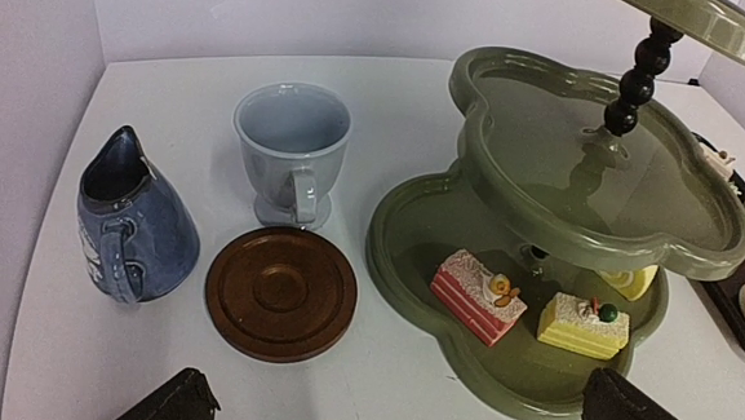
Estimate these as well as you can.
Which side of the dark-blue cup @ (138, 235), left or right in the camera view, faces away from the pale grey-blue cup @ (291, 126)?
left

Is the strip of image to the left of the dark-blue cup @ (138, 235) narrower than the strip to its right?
yes

